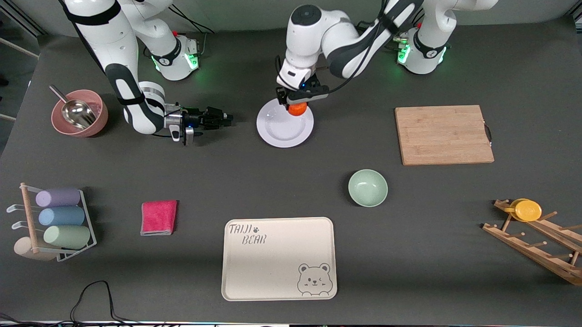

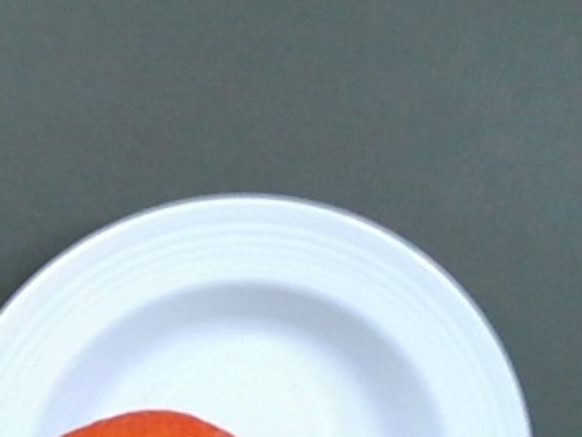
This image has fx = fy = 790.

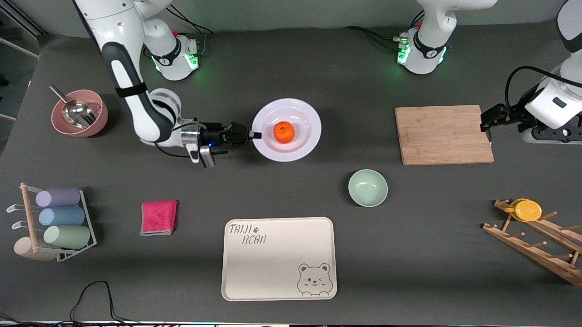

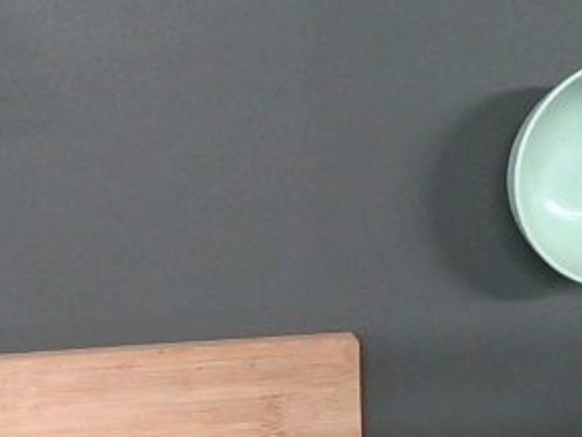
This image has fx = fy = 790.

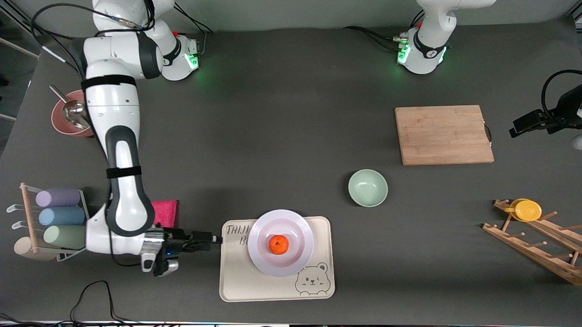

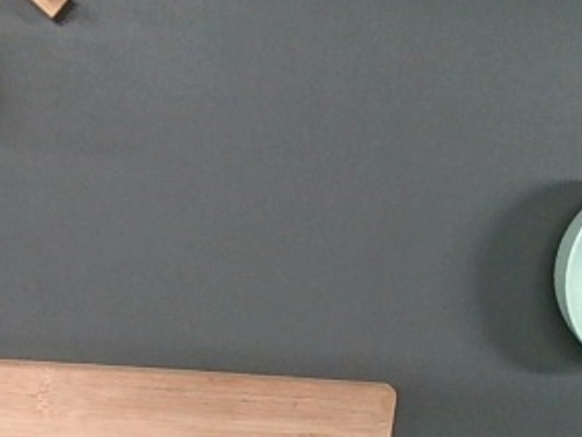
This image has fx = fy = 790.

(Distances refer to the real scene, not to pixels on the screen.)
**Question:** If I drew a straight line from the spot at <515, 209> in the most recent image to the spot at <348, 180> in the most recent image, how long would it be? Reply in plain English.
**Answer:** Best guess: 11.7 centimetres.

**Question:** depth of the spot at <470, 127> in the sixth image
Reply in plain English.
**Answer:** 54.9 centimetres or so.

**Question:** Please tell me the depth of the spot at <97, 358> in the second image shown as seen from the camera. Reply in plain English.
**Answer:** The spot at <97, 358> in the second image shown sits about 27.5 centimetres away.

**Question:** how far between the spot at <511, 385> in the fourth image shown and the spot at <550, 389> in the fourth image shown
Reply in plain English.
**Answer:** 2.7 centimetres

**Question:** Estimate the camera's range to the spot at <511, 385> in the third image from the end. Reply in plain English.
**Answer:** Its depth is about 54.3 centimetres.

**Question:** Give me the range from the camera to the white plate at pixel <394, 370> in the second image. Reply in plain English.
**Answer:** It's about 30.0 centimetres away.

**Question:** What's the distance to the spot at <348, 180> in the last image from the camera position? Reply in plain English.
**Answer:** Its depth is about 53.8 centimetres.

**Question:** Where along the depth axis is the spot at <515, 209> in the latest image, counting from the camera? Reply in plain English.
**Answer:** Looks like 55.9 centimetres.

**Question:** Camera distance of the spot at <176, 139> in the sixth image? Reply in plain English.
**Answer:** I'd estimate 51.7 centimetres.

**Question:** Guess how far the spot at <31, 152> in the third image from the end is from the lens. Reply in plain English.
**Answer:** It's about 48.8 centimetres away.

